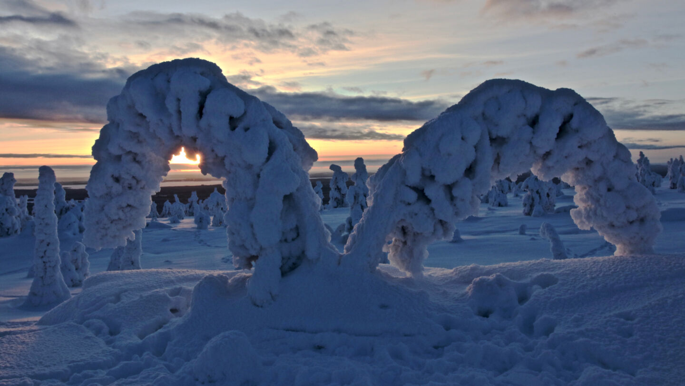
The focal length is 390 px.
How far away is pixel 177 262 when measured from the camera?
40.7 ft

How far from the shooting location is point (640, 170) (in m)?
35.1

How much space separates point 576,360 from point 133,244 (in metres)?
9.74

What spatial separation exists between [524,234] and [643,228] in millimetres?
8599

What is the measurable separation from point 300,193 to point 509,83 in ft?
9.53

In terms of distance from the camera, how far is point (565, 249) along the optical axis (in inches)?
379

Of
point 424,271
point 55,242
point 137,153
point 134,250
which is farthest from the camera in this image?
point 134,250

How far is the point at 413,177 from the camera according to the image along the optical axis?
4.63 meters

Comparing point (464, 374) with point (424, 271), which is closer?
point (464, 374)

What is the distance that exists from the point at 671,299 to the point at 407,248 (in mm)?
2687

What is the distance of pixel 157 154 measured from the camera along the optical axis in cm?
514

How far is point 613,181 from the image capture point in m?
4.90

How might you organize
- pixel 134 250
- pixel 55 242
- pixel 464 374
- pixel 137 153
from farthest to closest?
1. pixel 134 250
2. pixel 55 242
3. pixel 137 153
4. pixel 464 374

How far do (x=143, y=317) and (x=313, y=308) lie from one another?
2218mm

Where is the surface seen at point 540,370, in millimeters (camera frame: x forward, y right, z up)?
(3307, 1696, -1513)

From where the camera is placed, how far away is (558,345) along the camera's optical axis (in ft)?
11.6

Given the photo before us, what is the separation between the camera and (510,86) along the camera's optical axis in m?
4.73

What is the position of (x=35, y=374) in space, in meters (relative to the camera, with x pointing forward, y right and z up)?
(3.51, -2.79, -1.64)

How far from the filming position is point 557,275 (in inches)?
181

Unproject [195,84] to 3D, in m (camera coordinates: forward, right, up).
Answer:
(4.61, -1.75, 1.30)

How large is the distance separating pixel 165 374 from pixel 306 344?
1.32 metres

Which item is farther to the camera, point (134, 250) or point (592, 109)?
point (134, 250)

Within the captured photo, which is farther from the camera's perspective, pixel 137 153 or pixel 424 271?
pixel 424 271
